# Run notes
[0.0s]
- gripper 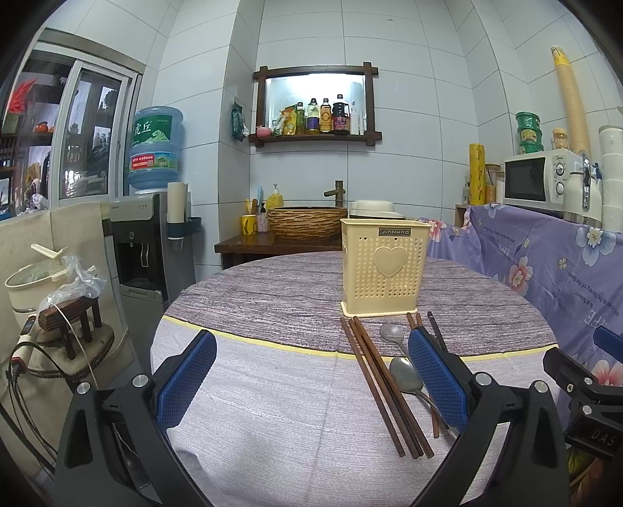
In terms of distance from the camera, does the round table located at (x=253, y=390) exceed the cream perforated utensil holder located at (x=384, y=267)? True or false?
False

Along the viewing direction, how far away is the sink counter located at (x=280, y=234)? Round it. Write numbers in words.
One hundred five centimetres

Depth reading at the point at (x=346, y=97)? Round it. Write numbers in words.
One hundred seventeen centimetres

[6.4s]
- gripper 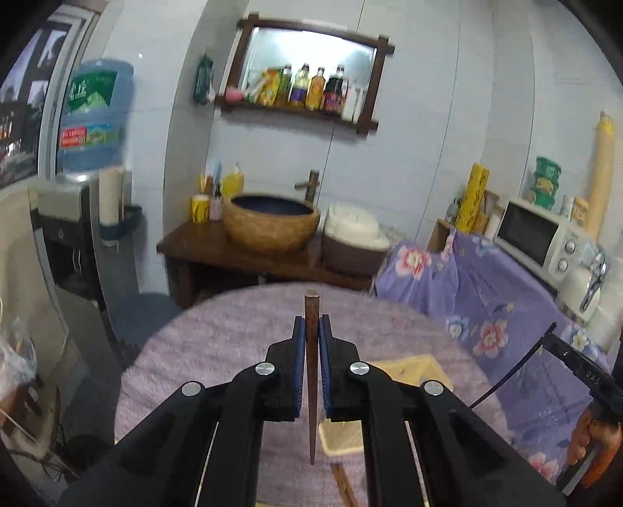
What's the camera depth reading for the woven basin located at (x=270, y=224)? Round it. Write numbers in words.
Seventy-five centimetres

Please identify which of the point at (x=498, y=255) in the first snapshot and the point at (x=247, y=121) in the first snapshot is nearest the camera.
The point at (x=498, y=255) in the first snapshot

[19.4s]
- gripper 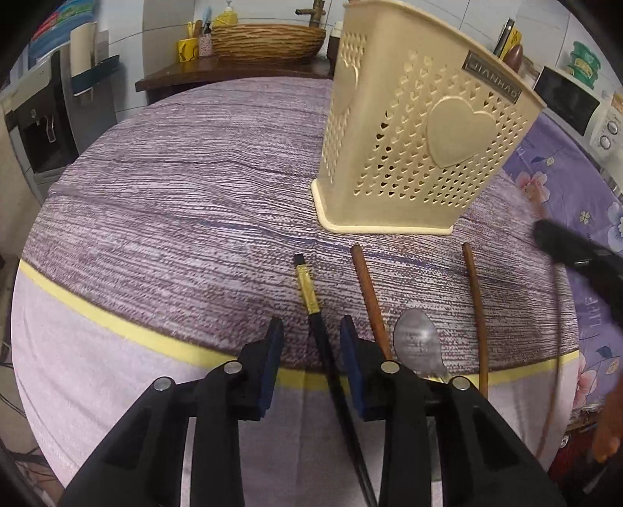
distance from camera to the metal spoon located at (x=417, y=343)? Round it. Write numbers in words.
Thirteen centimetres

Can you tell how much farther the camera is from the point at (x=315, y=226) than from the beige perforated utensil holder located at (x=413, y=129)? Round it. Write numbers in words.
Seven centimetres

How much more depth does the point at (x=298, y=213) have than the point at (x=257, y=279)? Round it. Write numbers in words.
Four centimetres

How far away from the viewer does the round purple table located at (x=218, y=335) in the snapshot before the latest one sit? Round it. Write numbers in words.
Forty-five centimetres

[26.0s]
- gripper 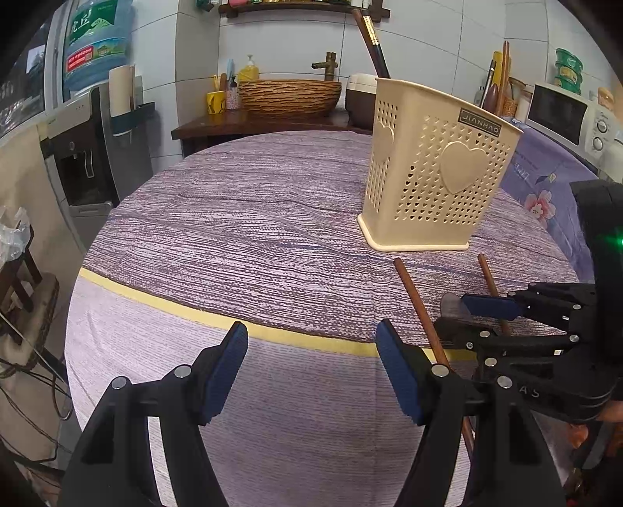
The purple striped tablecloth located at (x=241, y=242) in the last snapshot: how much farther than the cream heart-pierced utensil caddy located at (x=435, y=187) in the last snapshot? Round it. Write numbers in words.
Four centimetres

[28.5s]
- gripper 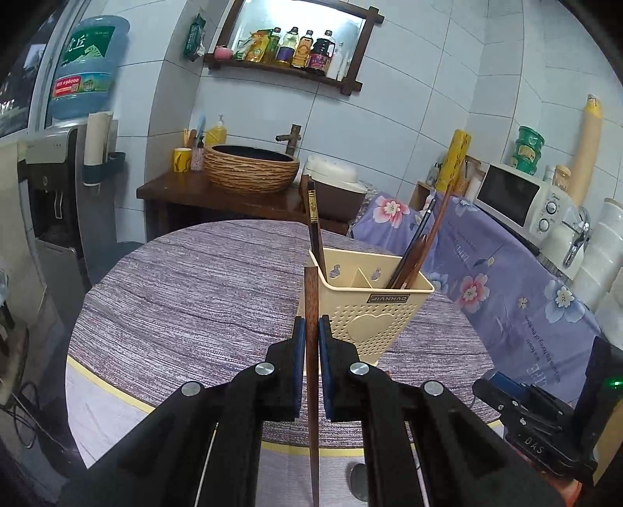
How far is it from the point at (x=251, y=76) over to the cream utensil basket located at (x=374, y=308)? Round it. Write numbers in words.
One hundred seventeen centimetres

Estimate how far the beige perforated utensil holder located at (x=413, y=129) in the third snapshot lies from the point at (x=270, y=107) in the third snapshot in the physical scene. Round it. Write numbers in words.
Twenty-seven centimetres

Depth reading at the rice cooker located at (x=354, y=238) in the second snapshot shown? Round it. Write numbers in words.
Seventy-three centimetres

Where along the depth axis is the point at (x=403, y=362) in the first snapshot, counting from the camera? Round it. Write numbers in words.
Twenty-four centimetres

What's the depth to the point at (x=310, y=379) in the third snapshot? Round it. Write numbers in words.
Twelve centimetres

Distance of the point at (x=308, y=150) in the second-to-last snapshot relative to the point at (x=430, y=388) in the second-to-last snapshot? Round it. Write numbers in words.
Forty-four centimetres

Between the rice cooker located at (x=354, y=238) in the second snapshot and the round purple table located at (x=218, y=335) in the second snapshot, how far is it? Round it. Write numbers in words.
Forty-eight centimetres

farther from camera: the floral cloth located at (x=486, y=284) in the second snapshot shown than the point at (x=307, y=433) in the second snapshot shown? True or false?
True

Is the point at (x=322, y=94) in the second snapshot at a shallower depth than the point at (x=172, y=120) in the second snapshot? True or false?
False

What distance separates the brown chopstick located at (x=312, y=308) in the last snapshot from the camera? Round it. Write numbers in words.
Eleven centimetres

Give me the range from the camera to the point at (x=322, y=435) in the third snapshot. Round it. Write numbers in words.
Ten centimetres

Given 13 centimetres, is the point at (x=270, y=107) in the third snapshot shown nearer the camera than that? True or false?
False

